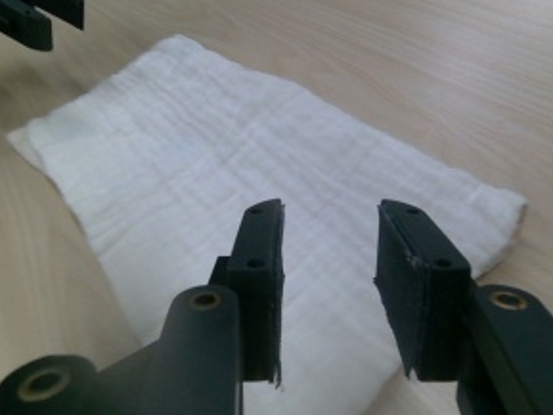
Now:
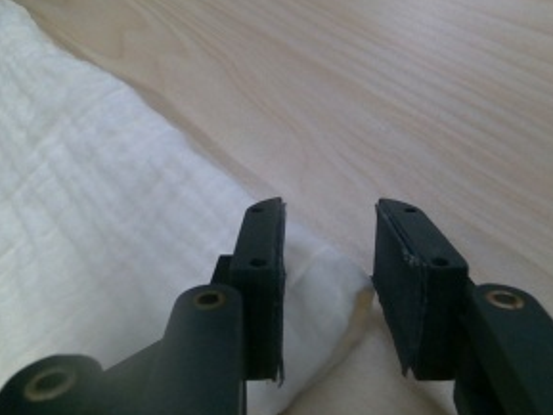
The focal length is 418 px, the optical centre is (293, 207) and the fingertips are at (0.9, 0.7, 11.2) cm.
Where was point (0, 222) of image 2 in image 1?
[222, 178]
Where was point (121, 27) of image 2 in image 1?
[275, 54]
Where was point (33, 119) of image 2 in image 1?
[240, 110]
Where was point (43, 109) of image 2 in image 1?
[247, 104]
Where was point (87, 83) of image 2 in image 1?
[280, 87]
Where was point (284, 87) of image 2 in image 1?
[417, 93]
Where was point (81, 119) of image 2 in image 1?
[278, 110]
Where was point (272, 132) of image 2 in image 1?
[414, 122]
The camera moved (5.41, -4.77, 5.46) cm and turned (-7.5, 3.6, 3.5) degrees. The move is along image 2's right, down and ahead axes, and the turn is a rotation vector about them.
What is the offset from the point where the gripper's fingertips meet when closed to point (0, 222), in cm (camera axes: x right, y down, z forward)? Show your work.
Same point in image 1: (222, 178)
Lens distortion: small
With the camera's turn undone = (222, 178) rotated by (7.5, -3.6, -3.5) degrees = (190, 127)
Disparity in x = 190 - 0 = 190 px
Pixels from centre = 190 - 293 = -103 px
Depth = (focal length * move right - pixels from centre * move ahead) / disparity = (418 * 5.41 - (-103) * 5.46) / 190 = (2261.38 - (-562.38)) / 190 = 2823.76 / 190 = 14.9 cm
Right of the camera = (x - centre x) * depth / focal length = (0 - 293) * 14.9 / 418 = -10.4 cm
Down from the camera = (y - centre y) * depth / focal length = (222 - 207) * 14.9 / 418 = 0.5 cm
Offset = (right, down, depth) - fingertips = (-10.4, 0.5, 14.9) - (0.9, 0.7, 11.2) = (-11.3, -0.2, 3.7) cm
Between the fingers? no
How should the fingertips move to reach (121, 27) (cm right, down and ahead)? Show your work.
Same point in image 1: (275, 54)
Lens distortion: small
With the camera's turn undone = (275, 54) rotated by (7.5, -3.6, -3.5) degrees = (235, -10)
Disparity in x = 235 - 121 = 114 px
Pixels from centre = 235 - 293 = -58 px
Depth = (focal length * move right - pixels from centre * move ahead) / disparity = (418 * 5.41 - (-58) * 5.46) / 114 = (2261.38 - (-316.68)) / 114 = 2578.06 / 114 = 22.6 cm
Right of the camera ~ -9.4 cm
Down from the camera ~ -9.9 cm
Offset = (right, down, depth) - fingertips = (-9.4, -9.9, 22.6) - (0.9, 0.7, 11.2) = (-10.3, -10.6, 11.4) cm
Between the fingers? no
